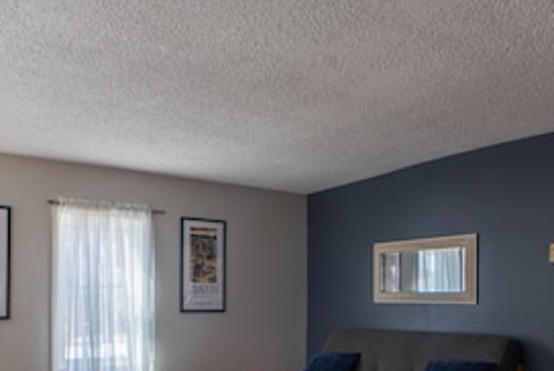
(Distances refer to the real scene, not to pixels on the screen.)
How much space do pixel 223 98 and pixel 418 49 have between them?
1105 mm

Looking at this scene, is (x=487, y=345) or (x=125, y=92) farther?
(x=487, y=345)

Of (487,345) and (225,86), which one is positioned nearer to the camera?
(225,86)

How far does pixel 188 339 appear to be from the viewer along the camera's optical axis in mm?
5101

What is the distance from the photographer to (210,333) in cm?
523

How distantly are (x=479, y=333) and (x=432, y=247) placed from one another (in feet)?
2.58

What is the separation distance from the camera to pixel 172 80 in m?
3.02

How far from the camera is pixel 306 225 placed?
240 inches

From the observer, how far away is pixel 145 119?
3638mm

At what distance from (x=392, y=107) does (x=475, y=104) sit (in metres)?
0.46

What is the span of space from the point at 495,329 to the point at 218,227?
2.59 metres

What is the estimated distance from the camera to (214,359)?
5.21 meters

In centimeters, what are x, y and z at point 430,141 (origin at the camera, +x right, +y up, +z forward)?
(108, 28, 419)

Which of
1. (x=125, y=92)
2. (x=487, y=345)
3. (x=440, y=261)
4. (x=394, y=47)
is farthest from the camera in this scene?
(x=440, y=261)

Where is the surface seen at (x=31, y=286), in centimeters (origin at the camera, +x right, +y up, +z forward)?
(-189, -79, 442)

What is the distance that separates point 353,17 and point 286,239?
3731 mm

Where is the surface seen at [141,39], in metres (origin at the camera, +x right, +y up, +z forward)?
(-0.57, 0.59, 2.58)

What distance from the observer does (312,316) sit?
19.2 ft

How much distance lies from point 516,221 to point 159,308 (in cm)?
297

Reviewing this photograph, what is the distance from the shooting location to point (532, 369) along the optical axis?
12.3 feet

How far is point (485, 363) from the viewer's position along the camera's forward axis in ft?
12.2

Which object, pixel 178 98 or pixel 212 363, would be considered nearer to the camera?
pixel 178 98

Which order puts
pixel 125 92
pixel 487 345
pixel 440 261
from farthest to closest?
pixel 440 261, pixel 487 345, pixel 125 92
